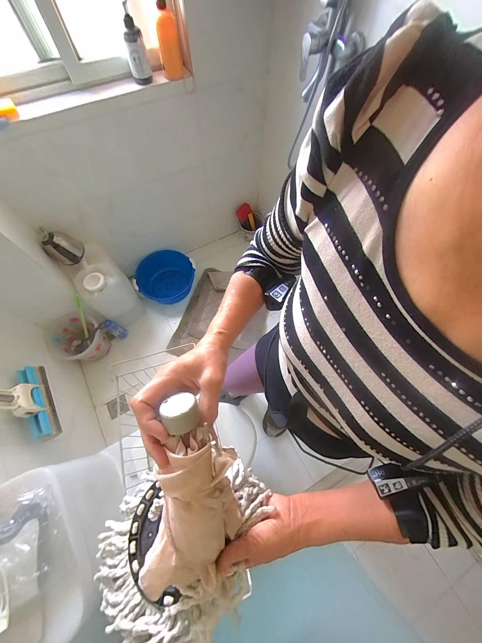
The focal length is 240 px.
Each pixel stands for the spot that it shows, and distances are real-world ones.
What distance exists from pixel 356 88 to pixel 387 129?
0.035m

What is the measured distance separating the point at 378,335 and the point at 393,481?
21.9 centimetres

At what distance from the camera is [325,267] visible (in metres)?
0.244

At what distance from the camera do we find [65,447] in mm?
974

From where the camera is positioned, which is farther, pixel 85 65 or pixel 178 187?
pixel 178 187

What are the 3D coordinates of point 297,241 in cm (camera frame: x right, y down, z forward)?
(6.8, -9.7, 29.5)

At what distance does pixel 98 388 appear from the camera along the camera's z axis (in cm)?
137.6

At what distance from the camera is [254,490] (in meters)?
0.381

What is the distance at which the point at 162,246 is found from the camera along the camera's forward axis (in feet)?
5.110

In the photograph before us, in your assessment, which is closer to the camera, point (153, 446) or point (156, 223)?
point (153, 446)

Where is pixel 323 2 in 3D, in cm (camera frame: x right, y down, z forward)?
(22.6, -87.0, 66.3)

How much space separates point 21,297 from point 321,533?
1.335m

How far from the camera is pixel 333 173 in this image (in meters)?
0.209

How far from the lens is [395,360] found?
0.215 metres

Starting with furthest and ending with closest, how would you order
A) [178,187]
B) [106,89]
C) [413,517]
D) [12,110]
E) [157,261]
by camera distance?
[157,261]
[178,187]
[106,89]
[12,110]
[413,517]

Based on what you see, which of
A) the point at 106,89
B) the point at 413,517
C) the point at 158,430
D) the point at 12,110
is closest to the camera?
the point at 158,430

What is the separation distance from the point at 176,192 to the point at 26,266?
80.4 cm

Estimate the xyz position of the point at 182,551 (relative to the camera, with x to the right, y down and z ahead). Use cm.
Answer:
(-6.6, 26.0, 27.4)

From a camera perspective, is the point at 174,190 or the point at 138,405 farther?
the point at 174,190

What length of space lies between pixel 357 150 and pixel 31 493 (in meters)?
0.882

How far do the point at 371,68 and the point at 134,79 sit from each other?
3.941 feet

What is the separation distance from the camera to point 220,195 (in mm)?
1516

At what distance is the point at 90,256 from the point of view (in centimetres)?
135.2
